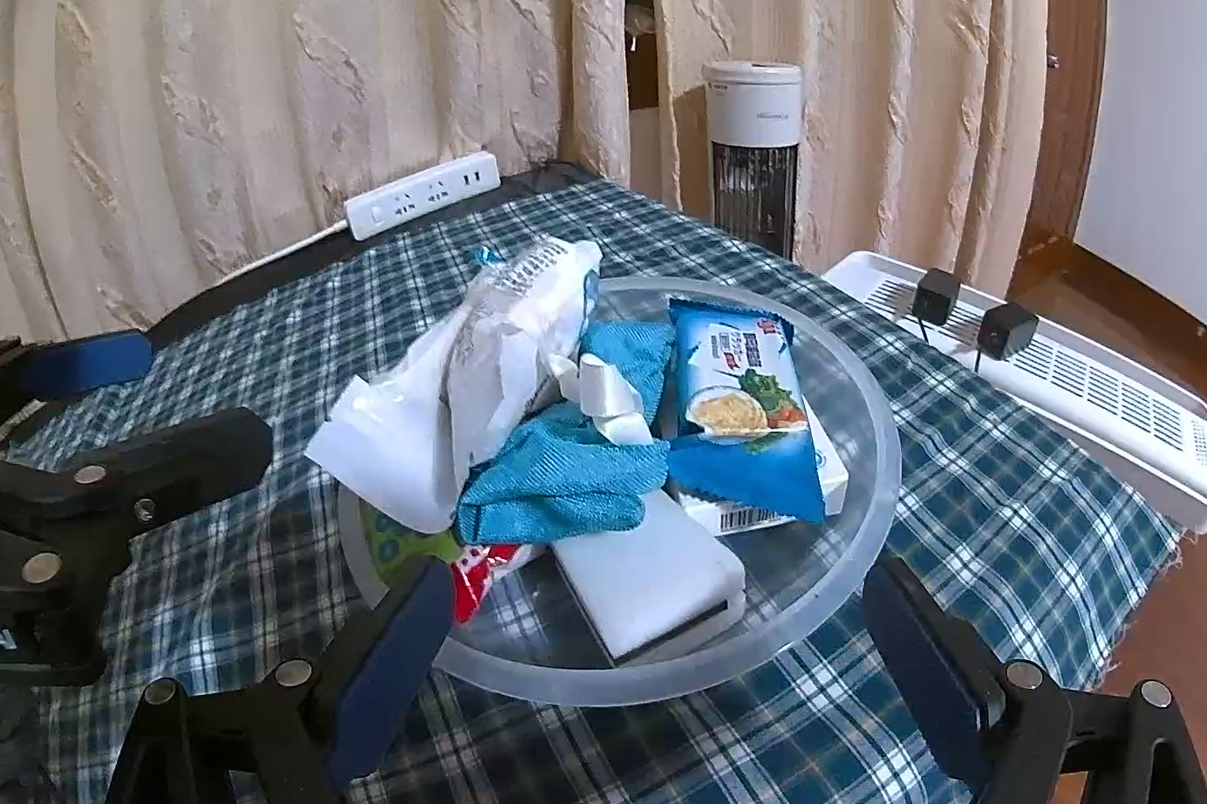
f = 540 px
<question>If this photo were printed as a transparency, would the white power strip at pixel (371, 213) appear on the left or right when viewed face-up?</question>
<answer>left</answer>
<question>If a robot misplaced the white power strip onto the blue packet at pixel (744, 445)'s location, which direction in the image fixes it, right or left?</question>
<answer>left</answer>
<question>With equal real widths, which would appear wider in the image: the white packet at pixel (405, 437) or the white power strip?</question>
<answer>the white packet</answer>
<question>Is the blue packet at pixel (744, 445)'s pixel column index in the image higher than the white packet at pixel (405, 437)'s?</question>
<answer>yes</answer>
<question>If a depth image from this camera shows near things brighter, would the white packet at pixel (405, 437) appear brighter than the white power strip?</question>
<answer>yes</answer>
